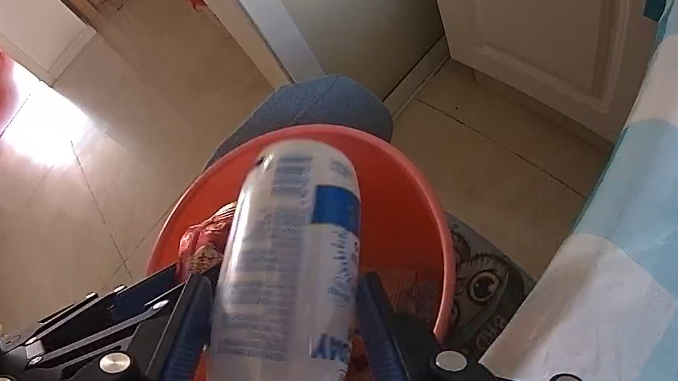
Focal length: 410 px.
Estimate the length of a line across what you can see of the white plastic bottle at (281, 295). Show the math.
True size ≈ 3.8 cm
Endpoints: (218, 287), (354, 305)
Size in pixels = √((354 - 218)² + (305 - 287)²) = 137 px
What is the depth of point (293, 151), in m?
0.12
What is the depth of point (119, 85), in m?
1.61
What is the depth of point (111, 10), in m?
2.19
